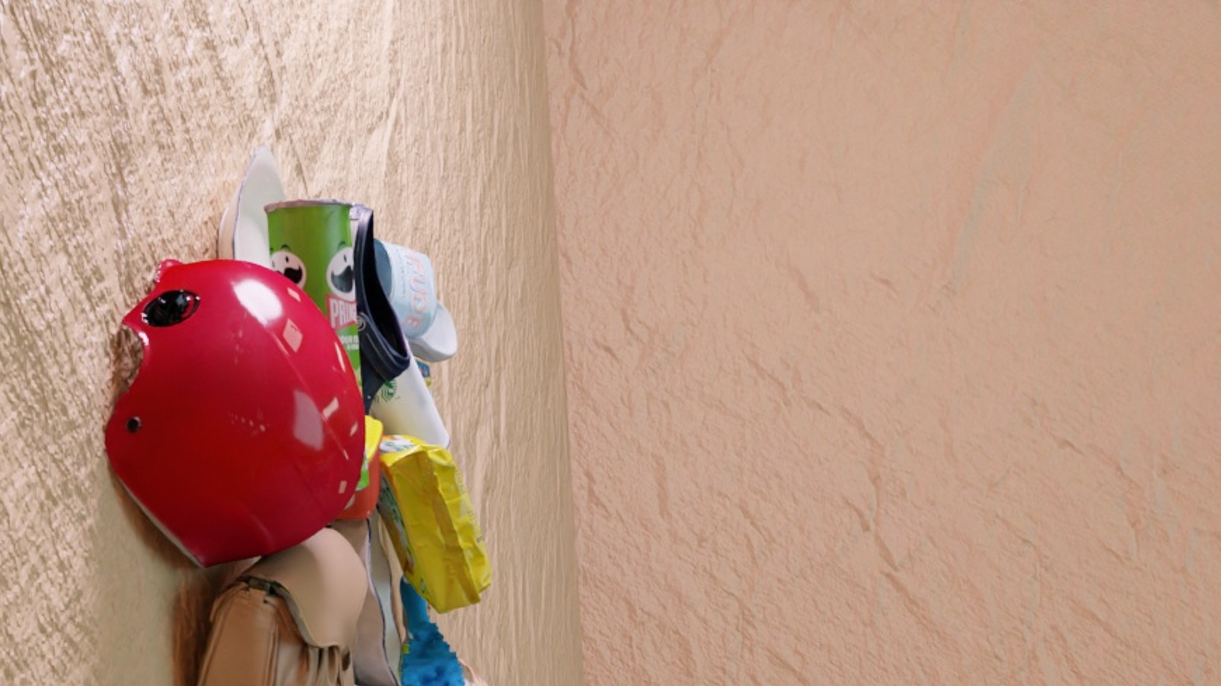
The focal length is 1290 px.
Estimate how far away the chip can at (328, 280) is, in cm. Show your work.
Edge pixels: (351, 204), (356, 378)
Real size across the line of sight: about 14.2 cm
Apparent size = sqrt((356 - 351)^2 + (378 - 204)^2) = 174 px
Distance = focal length * real size / apparent size = 1290 * 14.2 / 174 = 105.3 cm
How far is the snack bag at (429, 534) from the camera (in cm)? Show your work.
Edge pixels: (404, 435), (458, 609)
Real size across the line of sight: about 17.9 cm
Apparent size = sqrt((458 - 404)^2 + (609 - 435)^2) = 182 px
Distance = focal length * real size / apparent size = 1290 * 17.9 / 182 = 126.9 cm
